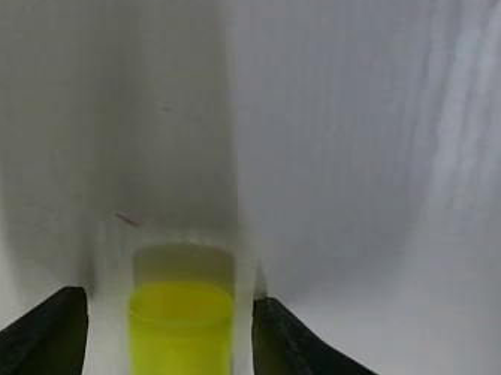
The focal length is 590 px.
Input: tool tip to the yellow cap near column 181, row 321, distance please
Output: 0.4 in
